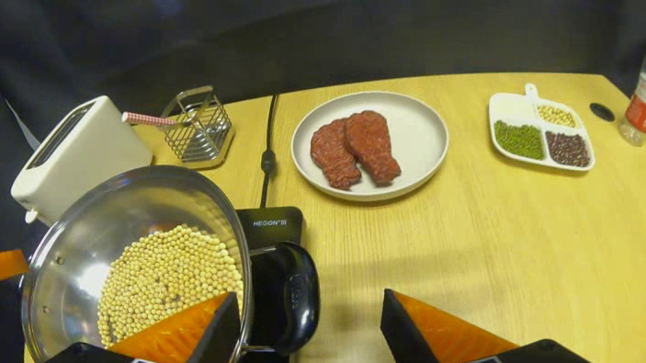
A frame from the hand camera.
Depth to the point at (398, 18), please. [metres]
around 0.428 m
what is distance of the point at (462, 311) to the camera
[metres]
around 0.257 m
Please report the distance between the lens and the point at (428, 69). [metres]
around 0.511 m
Guess how far the point at (437, 293) is from the lens. [metres]
around 0.277 m
Give the depth of the point at (558, 216) relative to the camera. [metres]
around 0.282 m
Does the point at (476, 130) appear deeper in the image than the point at (427, 290)? Reply YES or NO.
YES
Determine the distance from the point at (427, 290) to the point at (476, 130). [metres]
around 0.286 m
If you stretched a string from the point at (437, 293) straight to the point at (558, 216), how long would it be in metres?
around 0.193 m
